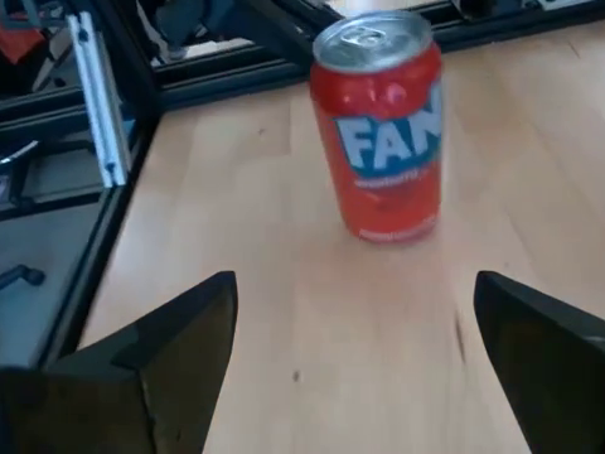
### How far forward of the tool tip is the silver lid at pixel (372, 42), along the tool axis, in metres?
0.115 m.

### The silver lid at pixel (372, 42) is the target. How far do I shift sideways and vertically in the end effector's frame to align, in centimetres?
Right: 1.4 cm, then up: 7.0 cm.

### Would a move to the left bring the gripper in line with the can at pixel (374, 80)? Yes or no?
No.

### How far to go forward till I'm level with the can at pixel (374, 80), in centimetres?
9.7 cm.

